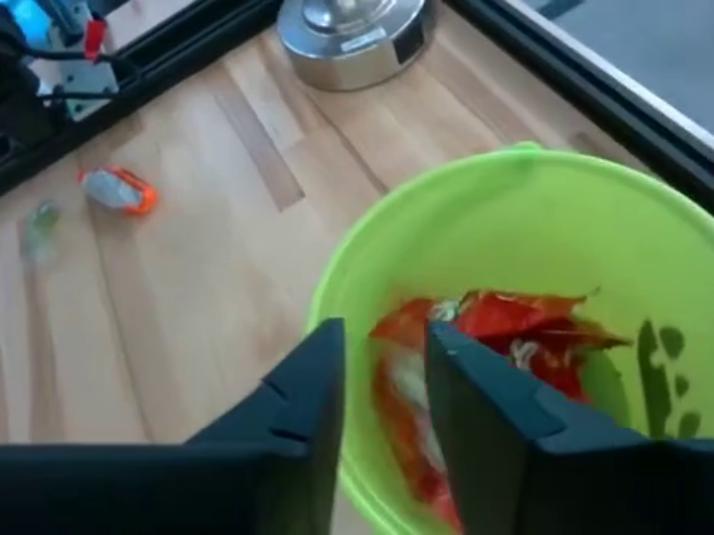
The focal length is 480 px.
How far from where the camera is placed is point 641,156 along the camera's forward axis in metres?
0.291

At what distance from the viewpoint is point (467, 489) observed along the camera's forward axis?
3.25 inches

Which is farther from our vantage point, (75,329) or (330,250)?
(75,329)

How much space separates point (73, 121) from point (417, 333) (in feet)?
1.325

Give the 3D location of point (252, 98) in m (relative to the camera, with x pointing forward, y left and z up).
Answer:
(0.416, 0.091, 0.146)

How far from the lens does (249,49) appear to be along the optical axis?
44.8cm

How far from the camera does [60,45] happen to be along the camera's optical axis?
1.563ft

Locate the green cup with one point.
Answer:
(554,297)

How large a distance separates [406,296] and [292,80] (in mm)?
268

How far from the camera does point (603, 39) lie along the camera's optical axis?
141.8cm

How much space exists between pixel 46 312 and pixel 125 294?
0.072 m

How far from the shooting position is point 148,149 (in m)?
0.423

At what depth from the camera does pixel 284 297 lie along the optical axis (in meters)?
0.319

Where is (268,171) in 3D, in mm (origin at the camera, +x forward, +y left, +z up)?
(373, 68, 74)

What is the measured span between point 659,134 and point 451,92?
14.2cm

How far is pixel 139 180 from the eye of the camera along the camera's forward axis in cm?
38.4

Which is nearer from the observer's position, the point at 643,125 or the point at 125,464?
the point at 125,464

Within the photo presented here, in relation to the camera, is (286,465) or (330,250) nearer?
(286,465)
